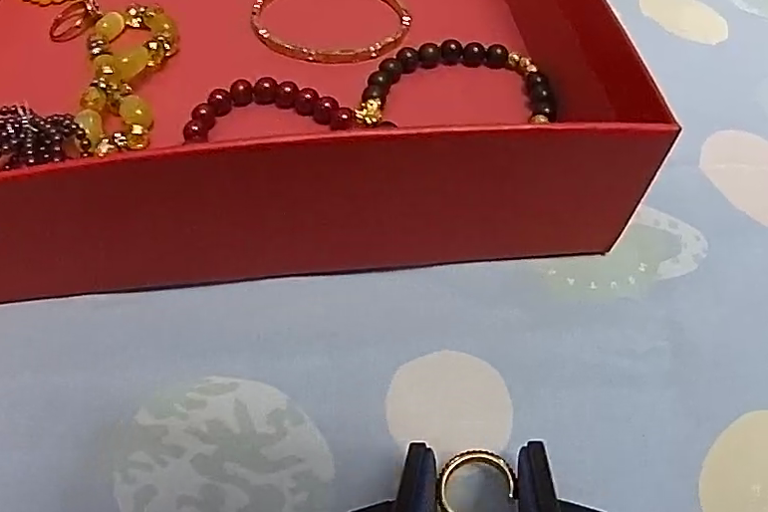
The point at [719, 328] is 0 inches above the tabletop.
